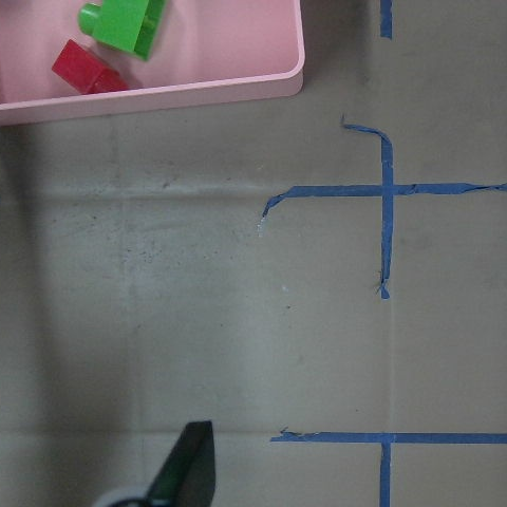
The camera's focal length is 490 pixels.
viewer distance to the green block (millimetres):
410
EE vertical move in image to aim at the green block:
up
the green block horizontal offset from tool tip (millimetres):
180 left
